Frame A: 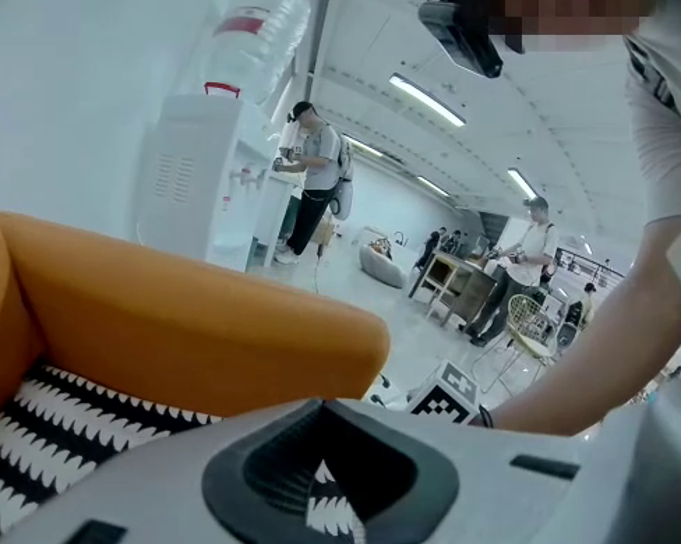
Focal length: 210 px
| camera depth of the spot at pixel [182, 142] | 1.4 feet |
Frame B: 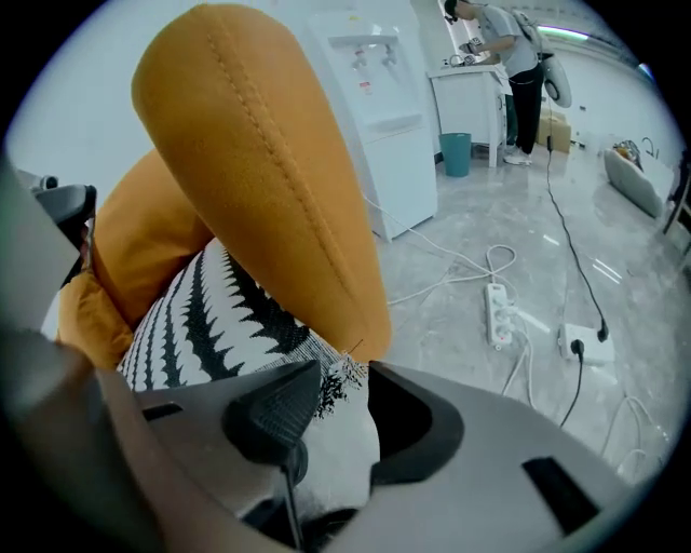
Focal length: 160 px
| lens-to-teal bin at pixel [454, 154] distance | 2.6 feet |
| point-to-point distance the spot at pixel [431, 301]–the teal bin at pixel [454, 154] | 3.5 feet |
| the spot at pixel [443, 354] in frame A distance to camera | 5.3 feet |
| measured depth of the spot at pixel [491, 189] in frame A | 12.9 feet |
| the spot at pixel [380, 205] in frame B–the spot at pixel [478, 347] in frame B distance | 1.7 feet |
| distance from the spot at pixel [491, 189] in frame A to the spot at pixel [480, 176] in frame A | 1.6 feet |
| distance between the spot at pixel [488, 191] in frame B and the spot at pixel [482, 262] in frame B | 2.0 feet |
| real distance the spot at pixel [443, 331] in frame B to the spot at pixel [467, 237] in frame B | 1.3 feet |
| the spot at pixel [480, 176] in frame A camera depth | 12.3 feet |
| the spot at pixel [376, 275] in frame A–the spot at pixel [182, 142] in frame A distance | 9.0 feet |
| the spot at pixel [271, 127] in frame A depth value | 1.9 feet |
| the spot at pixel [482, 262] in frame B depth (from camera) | 1.5 feet |
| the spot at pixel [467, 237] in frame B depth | 1.8 feet |
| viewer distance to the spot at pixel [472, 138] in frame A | 9.4 feet |
